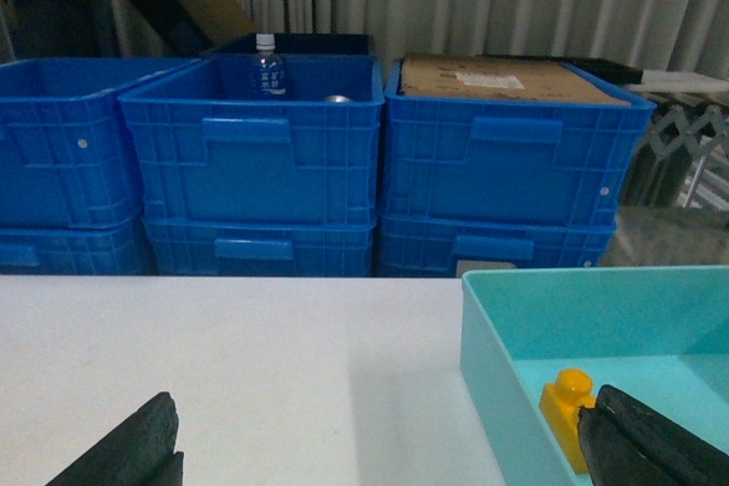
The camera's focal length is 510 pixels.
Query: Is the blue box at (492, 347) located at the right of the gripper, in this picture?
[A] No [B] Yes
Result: B
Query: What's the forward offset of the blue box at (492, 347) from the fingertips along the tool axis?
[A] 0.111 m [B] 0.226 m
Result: B
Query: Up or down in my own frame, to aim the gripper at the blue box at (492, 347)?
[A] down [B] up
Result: A
